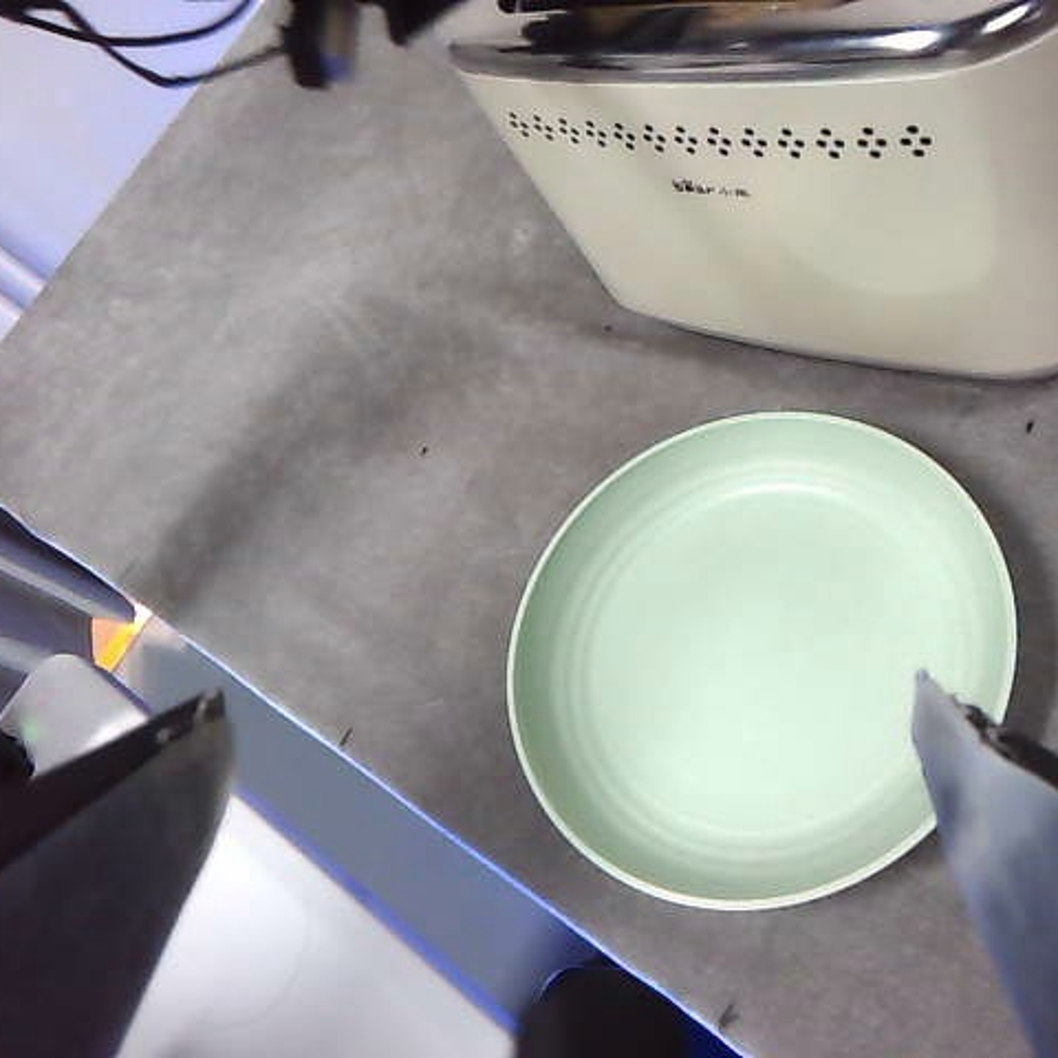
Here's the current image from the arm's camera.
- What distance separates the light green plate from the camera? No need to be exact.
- 41 centimeters.
